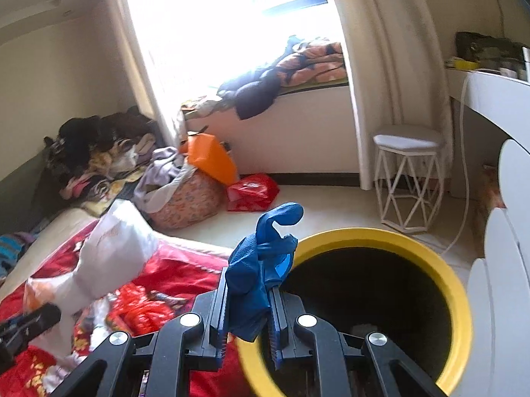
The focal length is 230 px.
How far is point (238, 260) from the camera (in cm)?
10.5
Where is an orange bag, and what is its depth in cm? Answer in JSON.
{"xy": [212, 159], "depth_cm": 154.8}
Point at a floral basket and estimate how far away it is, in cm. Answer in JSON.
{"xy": [189, 200], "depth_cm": 153.8}
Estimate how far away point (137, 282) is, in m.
0.394
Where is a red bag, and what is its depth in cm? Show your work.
Position in the image: (252, 193)
Opposite edges: (227, 192), (278, 192)
Size in pixels = 278 - 227 = 51 px
Physical size ≈ 35.6 cm
Distance from the camera = focal length × physical size / size in pixels = 230 × 35.6 / 51 = 160.5 cm
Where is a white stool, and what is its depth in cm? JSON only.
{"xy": [407, 174], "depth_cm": 106.7}
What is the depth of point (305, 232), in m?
1.219
